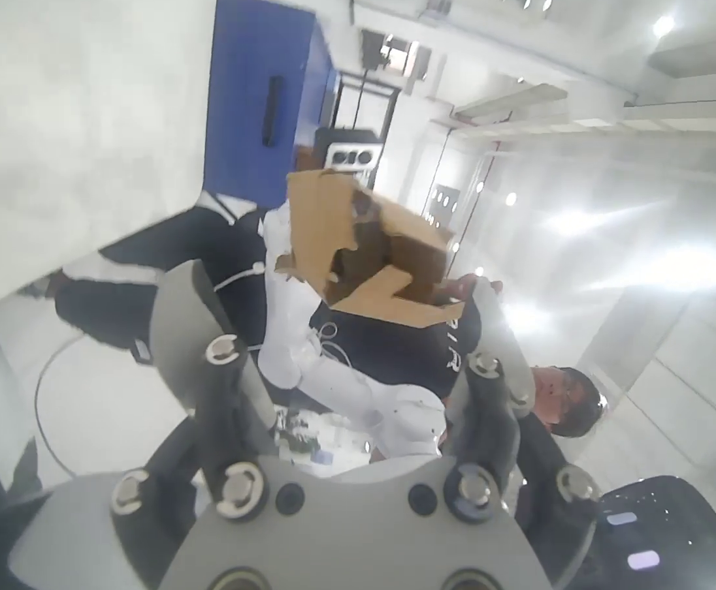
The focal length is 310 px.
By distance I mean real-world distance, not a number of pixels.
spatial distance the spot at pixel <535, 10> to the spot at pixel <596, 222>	342.1 centimeters
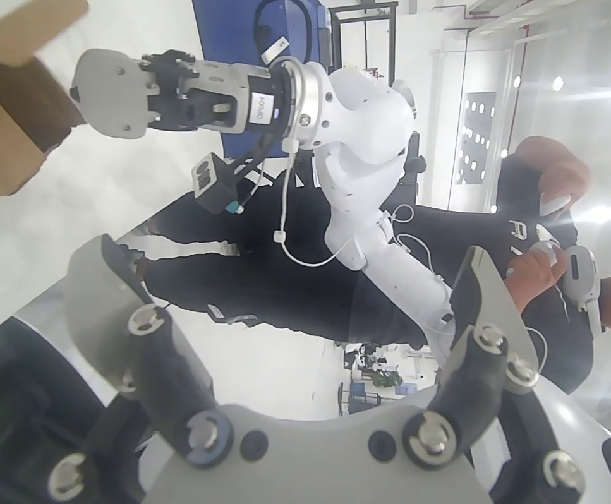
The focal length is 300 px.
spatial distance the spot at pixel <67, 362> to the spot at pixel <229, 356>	162.4 centimeters
